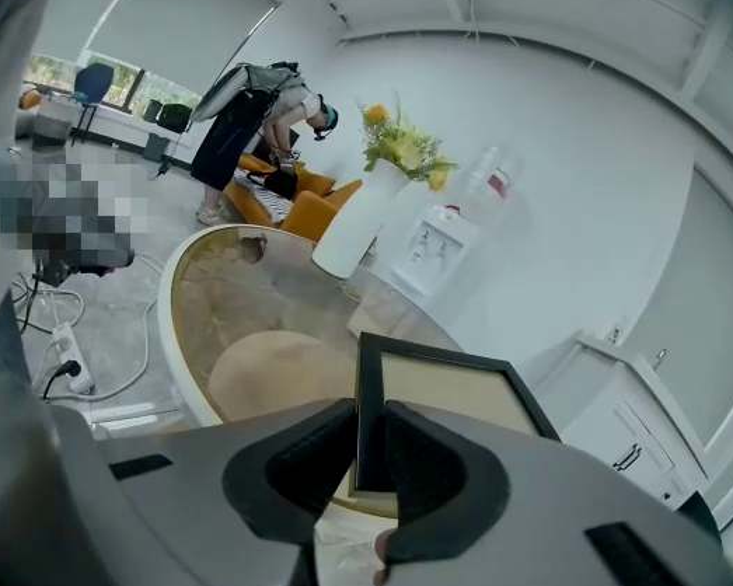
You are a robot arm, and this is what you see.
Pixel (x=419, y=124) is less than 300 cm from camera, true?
Yes.
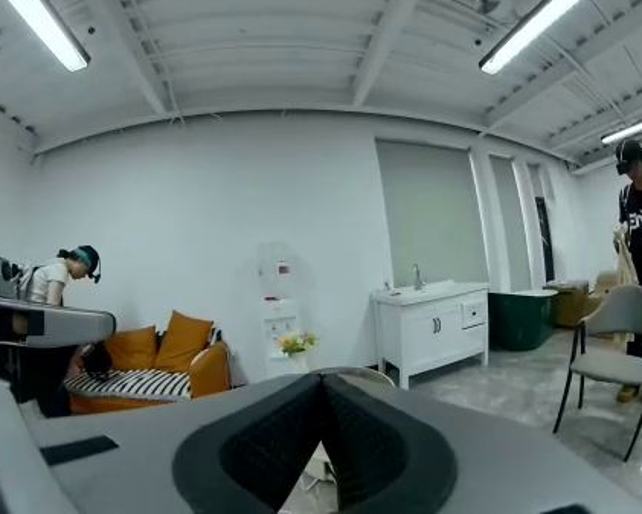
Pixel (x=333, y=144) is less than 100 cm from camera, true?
No.
